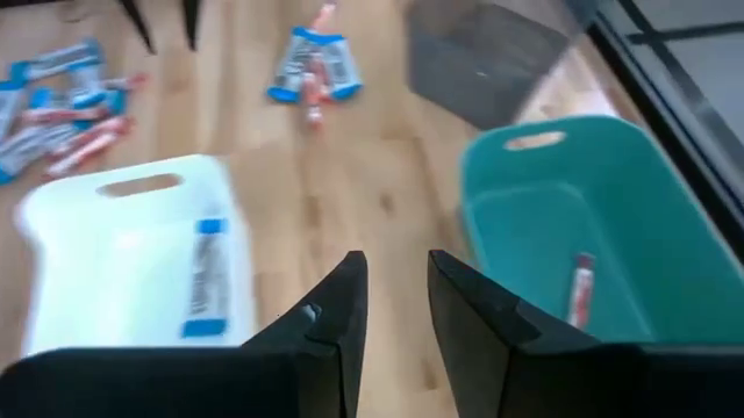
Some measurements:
* **fingertips → the teal bin seen at 587,193:** 285 mm
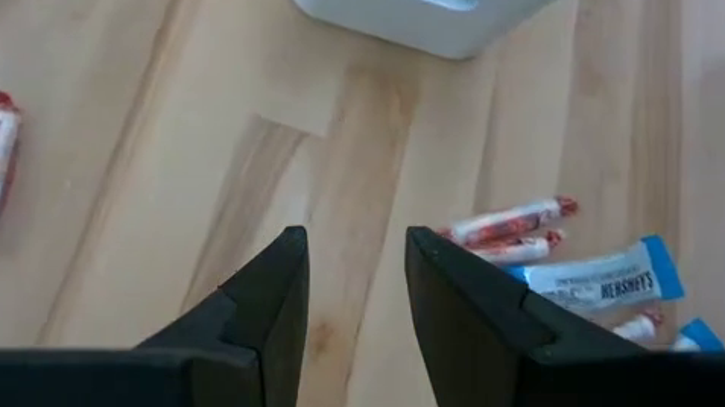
* **fingertips → the blue-and-white packet seen at 696,339:** 251 mm
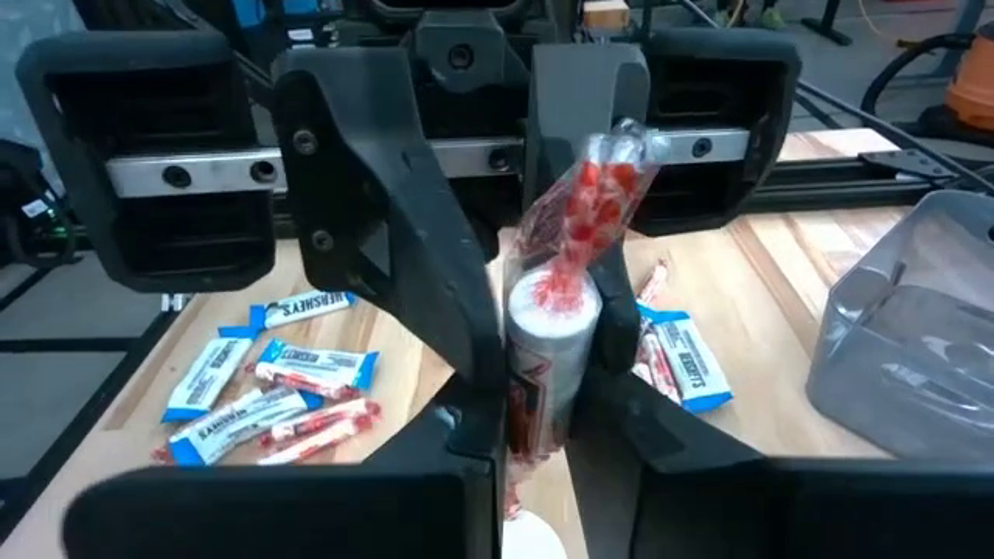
* **fingertips → the wrapper seen at 578,218:** 42 mm
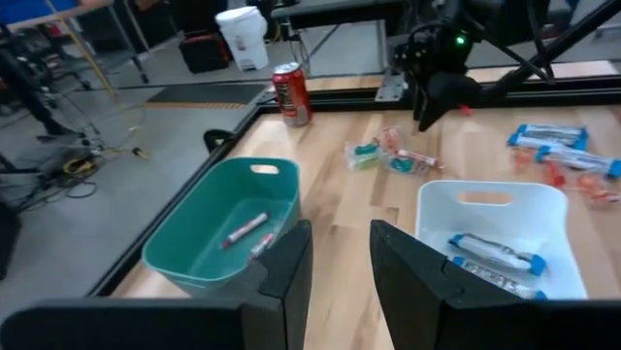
* **fingertips → the teal bin seen at 240,191:** 419 mm
